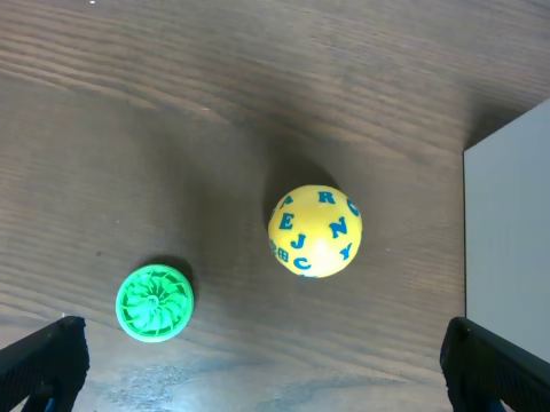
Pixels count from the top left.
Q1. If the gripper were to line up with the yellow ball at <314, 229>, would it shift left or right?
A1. right

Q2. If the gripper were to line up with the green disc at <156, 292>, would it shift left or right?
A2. left

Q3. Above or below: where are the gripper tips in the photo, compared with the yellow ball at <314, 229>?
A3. below

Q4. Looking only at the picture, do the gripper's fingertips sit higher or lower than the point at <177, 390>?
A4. higher

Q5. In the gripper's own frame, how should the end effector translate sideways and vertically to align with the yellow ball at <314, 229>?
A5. right 1.4 inches, down 1.8 inches

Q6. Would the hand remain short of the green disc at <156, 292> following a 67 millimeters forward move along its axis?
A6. yep

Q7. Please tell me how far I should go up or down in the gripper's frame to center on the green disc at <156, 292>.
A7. down 3.6 inches

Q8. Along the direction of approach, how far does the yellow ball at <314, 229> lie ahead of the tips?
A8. around 5.4 inches

